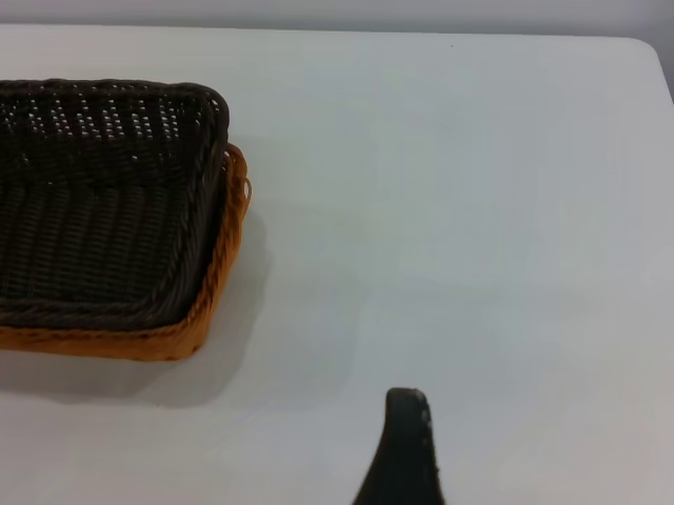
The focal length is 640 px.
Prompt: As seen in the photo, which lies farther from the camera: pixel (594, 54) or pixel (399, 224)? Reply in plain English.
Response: It's pixel (594, 54).

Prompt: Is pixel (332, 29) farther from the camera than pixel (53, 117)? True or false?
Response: True

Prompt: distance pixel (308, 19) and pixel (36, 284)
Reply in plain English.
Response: approx 41.9 cm

